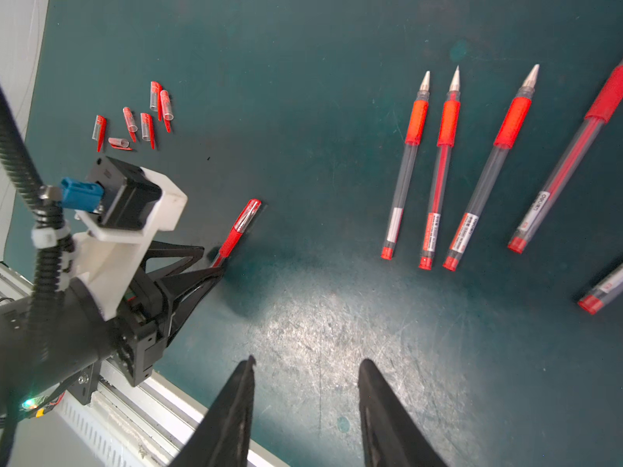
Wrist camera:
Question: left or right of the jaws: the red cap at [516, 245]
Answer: right

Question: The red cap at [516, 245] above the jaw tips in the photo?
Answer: yes

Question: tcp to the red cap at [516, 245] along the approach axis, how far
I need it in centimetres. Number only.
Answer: 8.7

